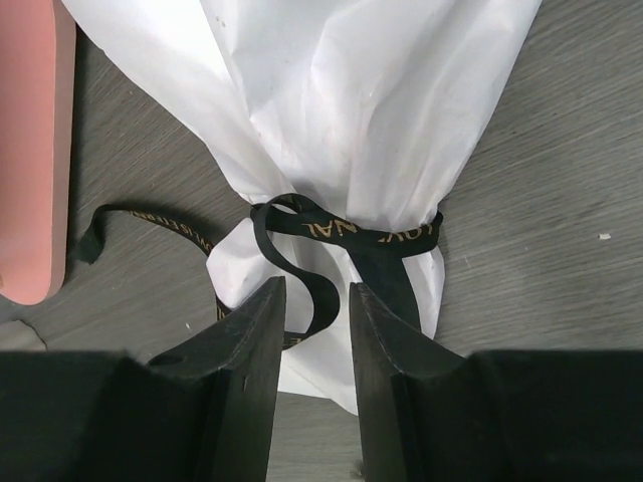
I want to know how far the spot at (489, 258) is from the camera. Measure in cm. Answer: 22.4 centimetres
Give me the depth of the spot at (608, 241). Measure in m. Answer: 0.196 metres
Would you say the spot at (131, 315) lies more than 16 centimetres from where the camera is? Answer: yes
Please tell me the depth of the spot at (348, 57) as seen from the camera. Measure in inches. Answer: 6.3 inches
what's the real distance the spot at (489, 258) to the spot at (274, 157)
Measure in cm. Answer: 13.4 centimetres
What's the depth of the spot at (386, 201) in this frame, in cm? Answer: 19.0 centimetres
